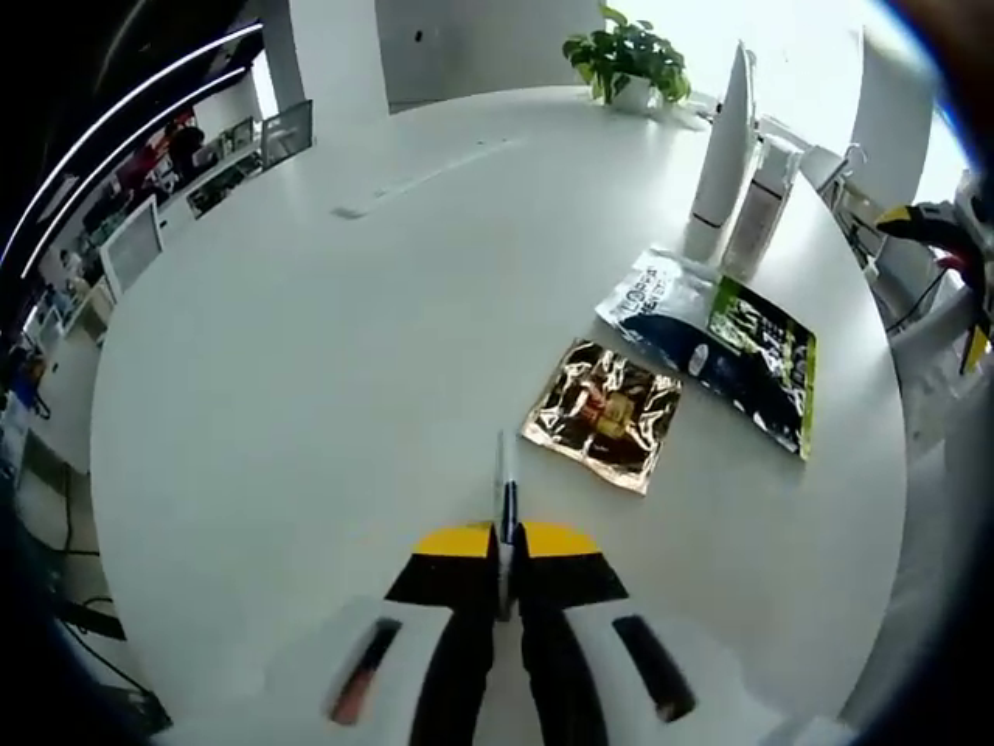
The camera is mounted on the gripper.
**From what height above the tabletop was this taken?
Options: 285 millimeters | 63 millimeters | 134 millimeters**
134 millimeters

